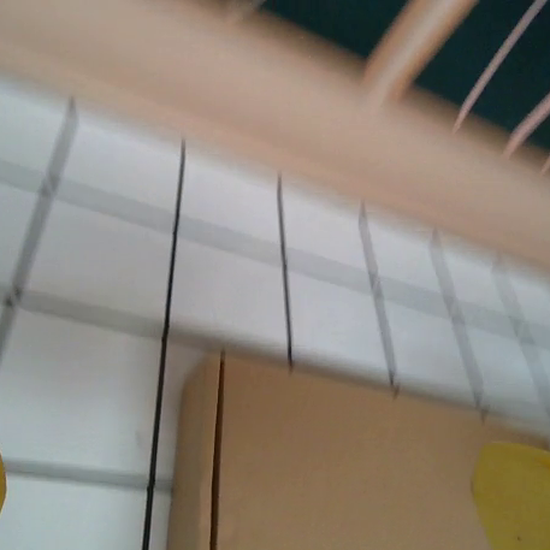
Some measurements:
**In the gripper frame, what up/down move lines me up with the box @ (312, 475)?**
135 mm down

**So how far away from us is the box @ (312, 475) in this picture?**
Approx. 262 mm

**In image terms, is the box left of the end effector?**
No

